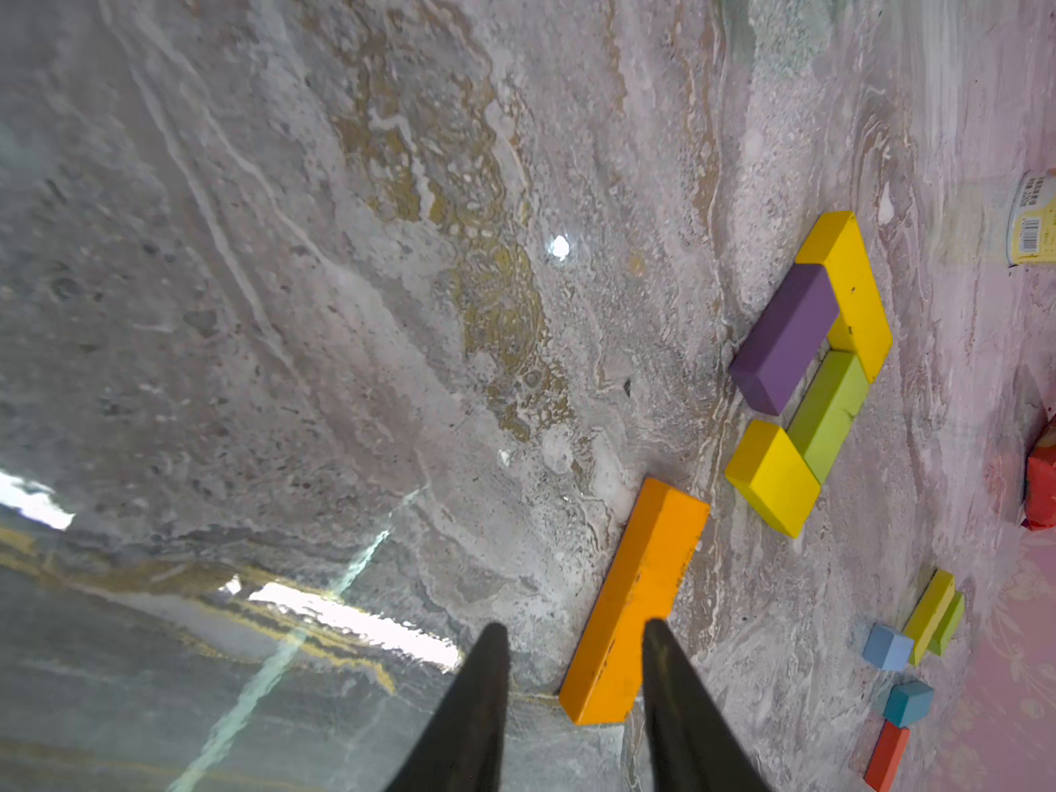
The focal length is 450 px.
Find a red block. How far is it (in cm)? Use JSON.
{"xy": [886, 754], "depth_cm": 43.0}
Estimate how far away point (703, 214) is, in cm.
16.9
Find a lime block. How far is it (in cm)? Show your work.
Position in the image: (828, 412)
Opposite edges: (803, 460), (855, 355)
Span in the image = √((855 - 803)² + (460 - 355)²) = 117 px
Actual span ≈ 5.9 cm
Distance = focal length · actual span / span in the image = 450 · 5.9 / 117 = 22.7 cm
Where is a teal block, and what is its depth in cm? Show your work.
Position in the image: (908, 702)
Opposite edges: (901, 728), (916, 680)
Span in the image = √((916 - 901)² + (728 - 680)²) = 50 px
Actual span ≈ 4.7 cm
Distance = focal length · actual span / span in the image = 450 · 4.7 / 50 = 42.3 cm
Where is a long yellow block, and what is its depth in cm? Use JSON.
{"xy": [850, 287], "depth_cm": 21.3}
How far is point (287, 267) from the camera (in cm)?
9.8
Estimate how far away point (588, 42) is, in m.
0.129
